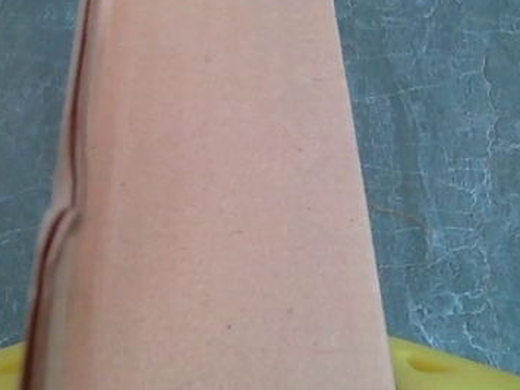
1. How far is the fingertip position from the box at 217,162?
3.4 centimetres
